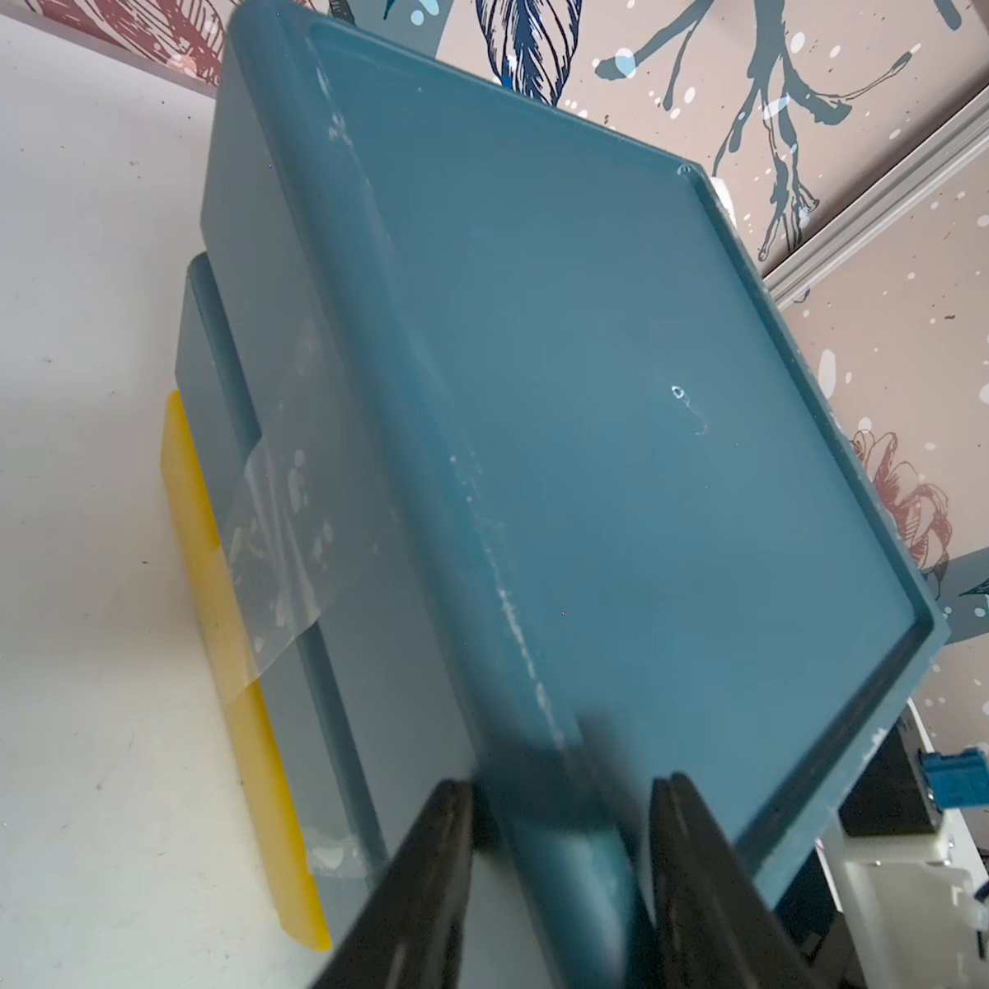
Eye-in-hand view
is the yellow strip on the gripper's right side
no
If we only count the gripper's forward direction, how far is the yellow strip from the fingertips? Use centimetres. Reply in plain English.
About 6.4 cm, forward only.
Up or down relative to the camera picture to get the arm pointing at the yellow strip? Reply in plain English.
Needs to go down.
